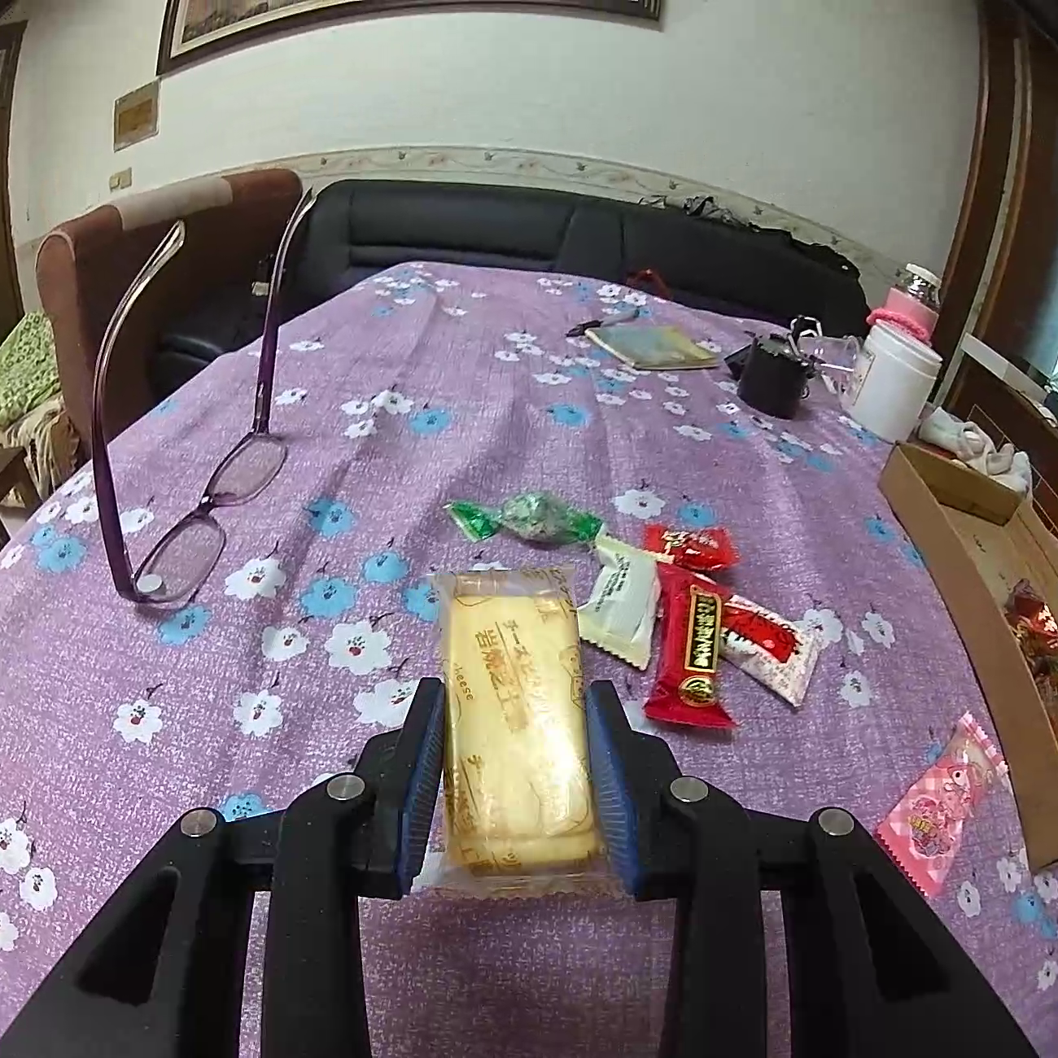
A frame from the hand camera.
camera-frame move from the notebook at column 656, row 347 to the yellow cheese cake pack at column 513, row 701: 5.2 inches to the left, 9.1 inches down and 11.9 inches back
The displacement taking the yellow cheese cake pack at column 513, row 701 to the white packet at column 623, row 603, expressed in the camera's left/right, up/down and forward/back, is 1.6 inches to the right, 0.7 inches up and 2.6 inches forward.
The notebook at column 656, row 347 is offset from the green candy at column 534, row 519, in the camera's directions, by 4.9 inches to the right, 7.1 inches up and 8.1 inches forward.
